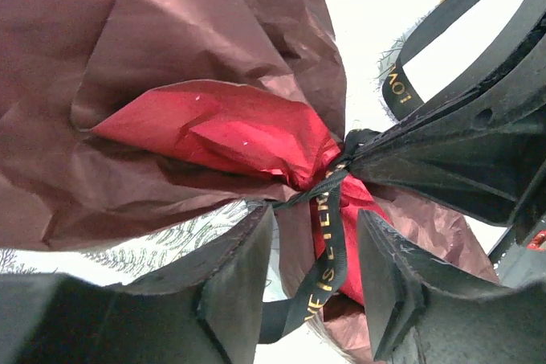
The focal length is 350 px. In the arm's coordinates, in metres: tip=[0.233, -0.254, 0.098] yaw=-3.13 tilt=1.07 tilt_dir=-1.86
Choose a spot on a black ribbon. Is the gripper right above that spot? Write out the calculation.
Black ribbon: at (328, 247)
Spot straight below the gripper: (252, 217)
Offset right in the picture ≈ 0.016 m
Offset up in the picture ≈ -0.014 m
Picture right, in the arm's axes = (cos(yaw), sin(yaw)) = (cos(-3.13), sin(-3.13)) = (-1.000, -0.012)
Picture up, in the arm's axes = (-sin(yaw), cos(yaw)) = (0.012, -1.000)
Move = offset right × picture right + offset up × picture up = 0.016 × (-1.000, -0.012) + (-0.014) × (0.012, -1.000) = (-0.016, 0.014) m
Goal = tip + move = (0.233, -0.254) + (-0.016, 0.014) = (0.217, -0.240) m
Distance to move = √((-0.016)² + 0.014²) = 0.021 m
Lined up (within 0.02 m)? 0.021 ≥ 0.02, so no
